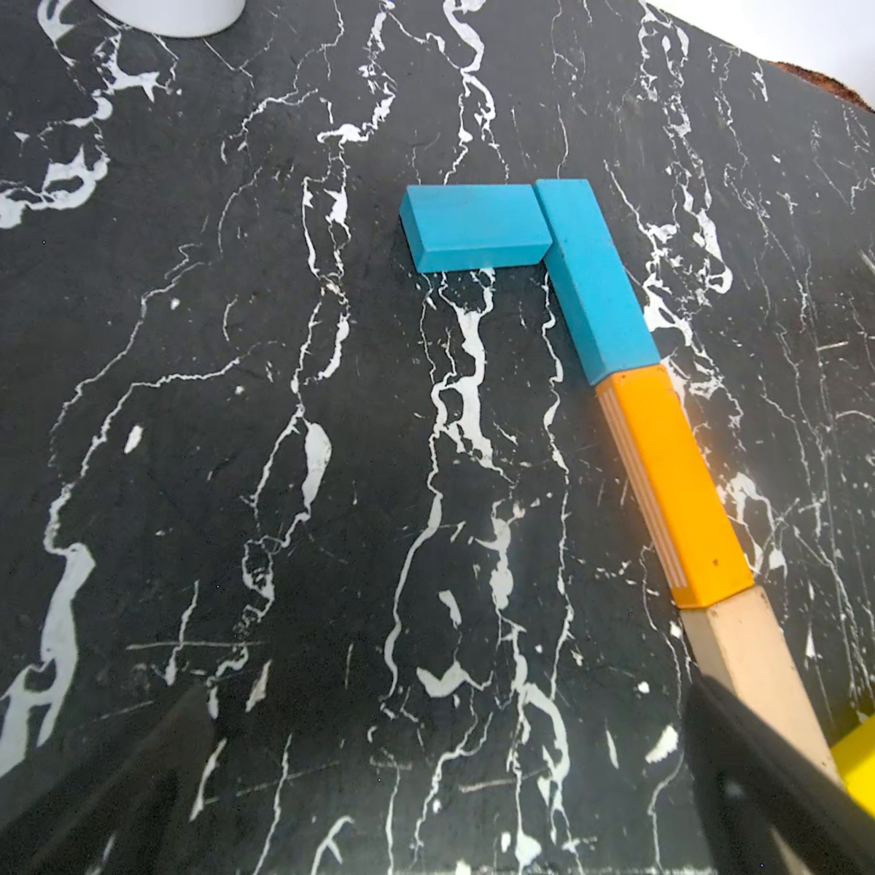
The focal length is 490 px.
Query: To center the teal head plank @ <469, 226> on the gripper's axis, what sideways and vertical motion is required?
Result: You'd move 0.009 m to the right and 0.065 m up.
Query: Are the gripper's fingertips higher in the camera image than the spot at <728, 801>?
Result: Yes.
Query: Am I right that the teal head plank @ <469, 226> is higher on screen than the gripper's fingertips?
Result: Yes.
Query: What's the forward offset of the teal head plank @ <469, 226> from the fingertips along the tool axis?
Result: Estimated 0.150 m.
